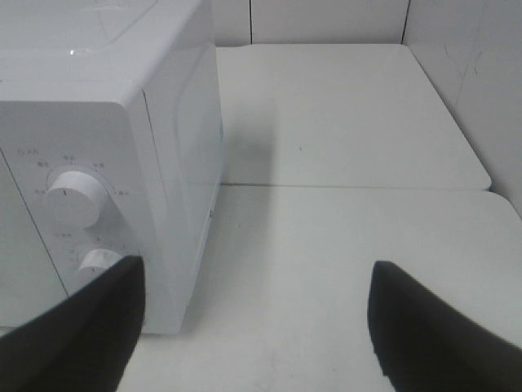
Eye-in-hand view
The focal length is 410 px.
tool tip to the round button seen at (x=77, y=198):
19.2 cm.
